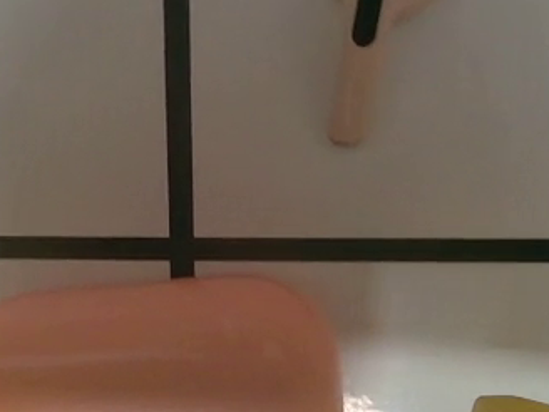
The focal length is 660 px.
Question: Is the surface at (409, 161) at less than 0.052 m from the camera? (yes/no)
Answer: No

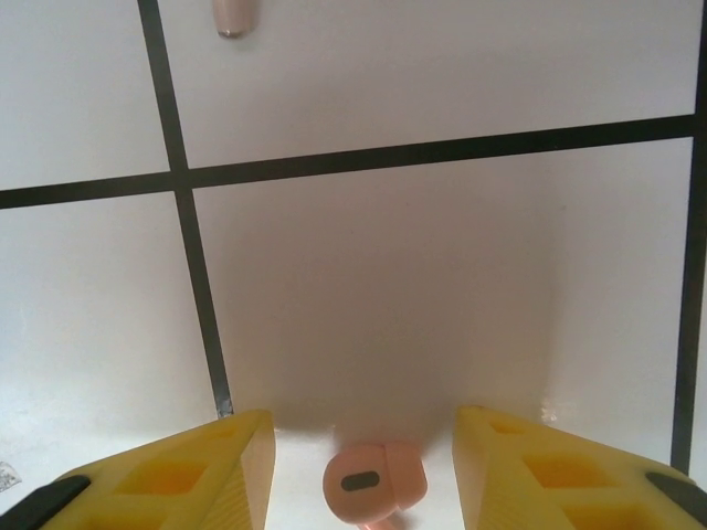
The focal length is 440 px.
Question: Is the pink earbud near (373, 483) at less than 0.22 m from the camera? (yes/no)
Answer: Yes

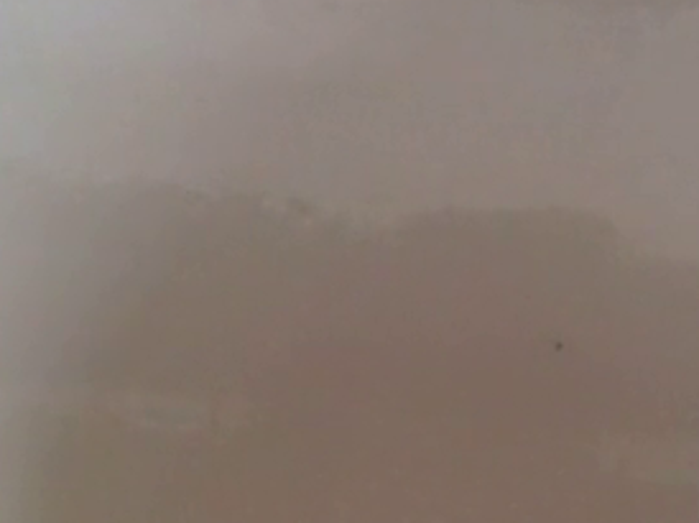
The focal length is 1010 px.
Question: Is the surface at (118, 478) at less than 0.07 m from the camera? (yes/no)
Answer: No

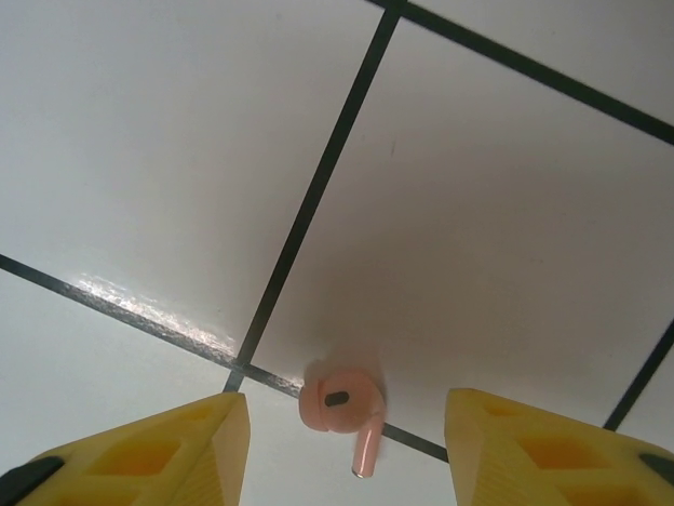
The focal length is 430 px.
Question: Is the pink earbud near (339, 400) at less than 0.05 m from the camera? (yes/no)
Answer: No

